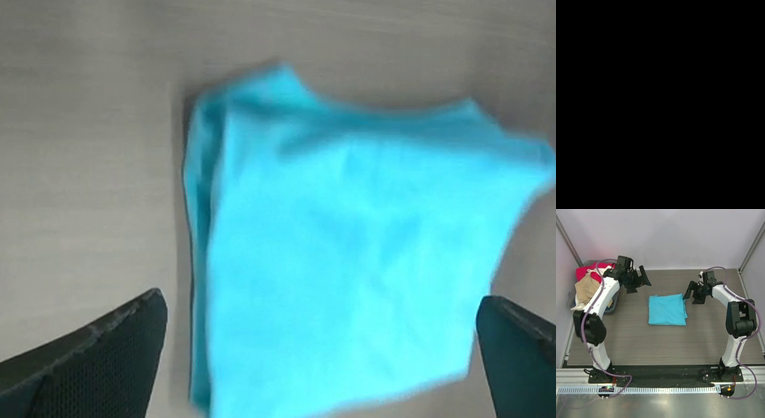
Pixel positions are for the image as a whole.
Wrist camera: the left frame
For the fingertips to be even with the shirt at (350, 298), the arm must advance 105 millimetres.
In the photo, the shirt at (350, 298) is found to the right of the gripper.
